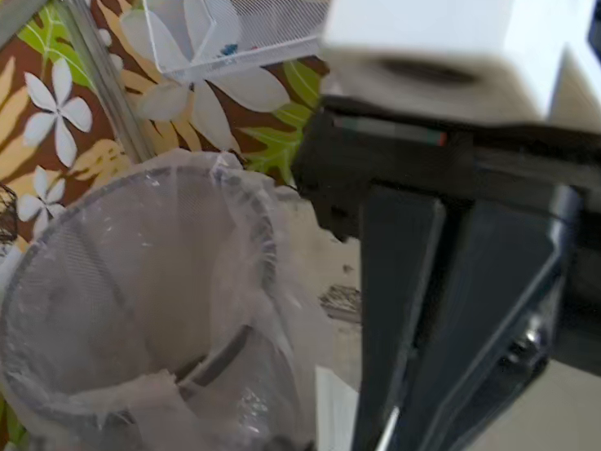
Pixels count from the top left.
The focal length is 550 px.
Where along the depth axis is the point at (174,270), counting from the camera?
55.0 centimeters
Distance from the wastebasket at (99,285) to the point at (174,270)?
7.8 centimeters
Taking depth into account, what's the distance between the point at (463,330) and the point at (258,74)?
66.4 centimeters
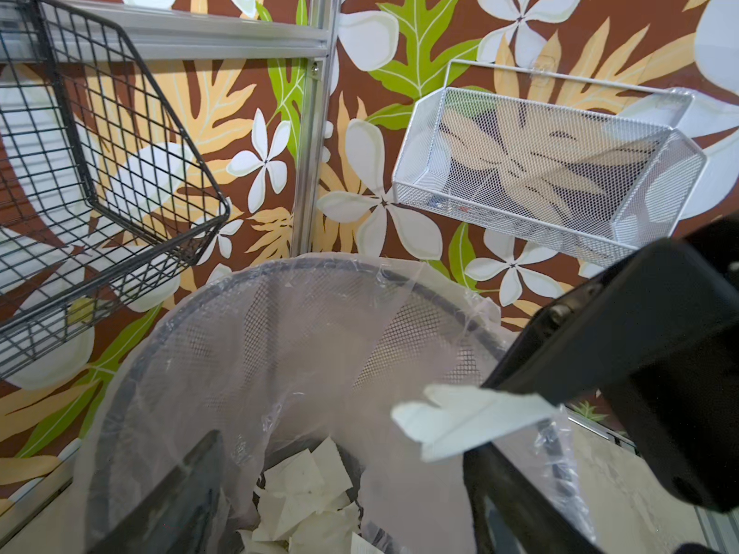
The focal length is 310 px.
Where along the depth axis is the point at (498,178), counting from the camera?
46.2 centimeters
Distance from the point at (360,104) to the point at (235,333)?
41.3 centimeters
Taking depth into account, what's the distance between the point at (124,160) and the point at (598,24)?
50.2 centimeters
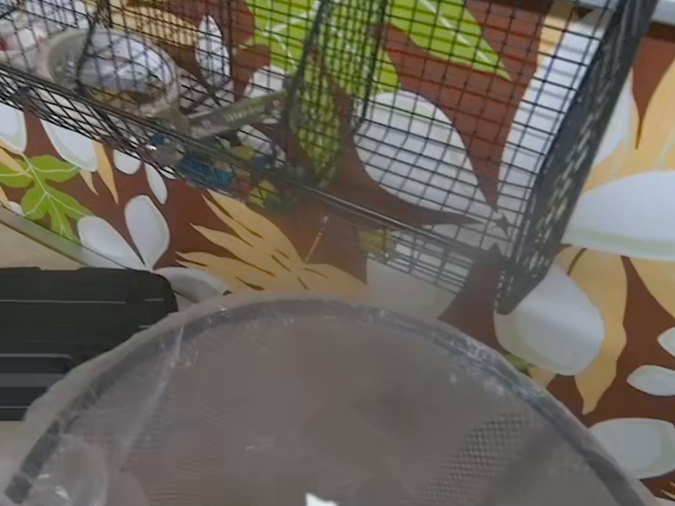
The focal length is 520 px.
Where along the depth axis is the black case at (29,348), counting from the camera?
43.1 centimeters
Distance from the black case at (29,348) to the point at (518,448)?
40.3 centimeters
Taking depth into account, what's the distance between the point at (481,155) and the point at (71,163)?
44.9 centimeters
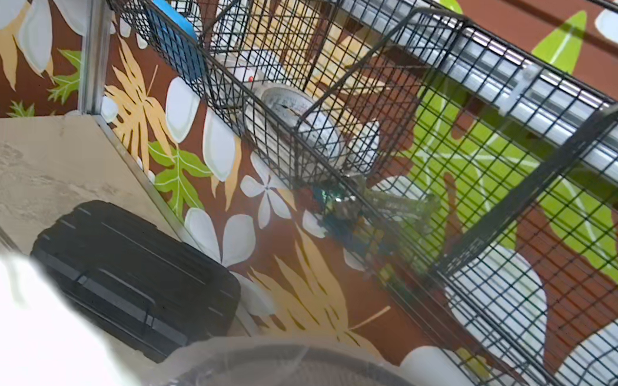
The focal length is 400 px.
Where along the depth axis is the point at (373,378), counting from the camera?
21.6 centimeters
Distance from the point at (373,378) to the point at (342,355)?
2.1 centimeters
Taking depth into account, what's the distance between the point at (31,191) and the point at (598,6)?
64.1 centimeters
